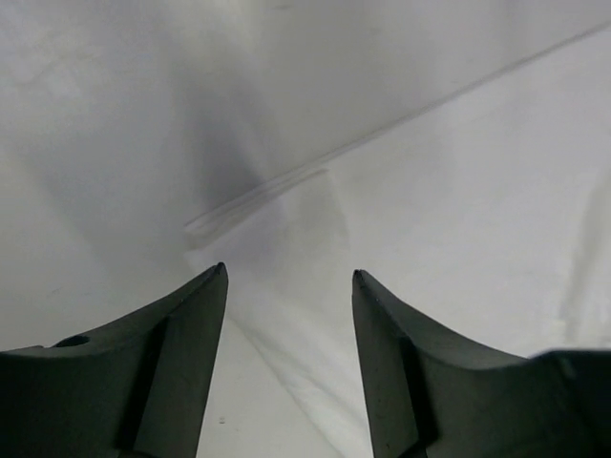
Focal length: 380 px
Guess how far the spot at pixel (516, 183) is from the lens. Reply in plain English.
Depth: 29.4 cm.
Between the spot at pixel (167, 350) and the spot at pixel (311, 201), what's closest to the camera? Reply in plain English.
The spot at pixel (167, 350), it seems.
For this image, determine the depth of the spot at pixel (247, 219). Reply in plain English.
23.3 cm.
Please tell me the depth of the spot at pixel (280, 310) as seen from the camera. Reply in plain English.
It's roughly 27.9 cm from the lens.
What's the camera's distance to the spot at pixel (529, 23)? Reply in plain English.
About 22.9 cm from the camera.
What is the direct line distance between the spot at pixel (529, 23) and the spot at pixel (311, 201)? Reply in plain English.
I get 17.5 cm.
